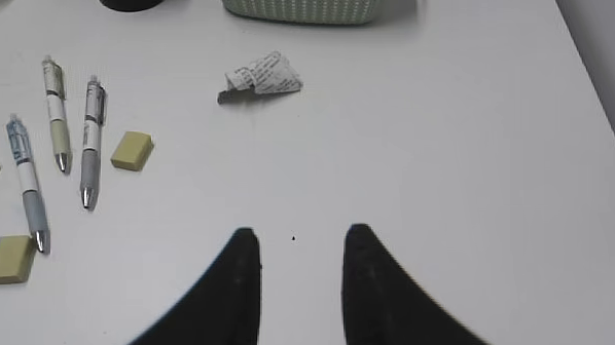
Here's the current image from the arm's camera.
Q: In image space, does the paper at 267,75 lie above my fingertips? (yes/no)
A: yes
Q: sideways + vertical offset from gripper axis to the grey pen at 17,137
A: left by 0.225 metres, down by 0.077 metres
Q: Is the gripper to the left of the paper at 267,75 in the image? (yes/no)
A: no
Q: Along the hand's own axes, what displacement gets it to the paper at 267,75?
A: left by 0.026 metres, down by 0.040 metres, forward by 0.332 metres
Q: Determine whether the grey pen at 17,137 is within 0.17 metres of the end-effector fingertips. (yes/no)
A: no
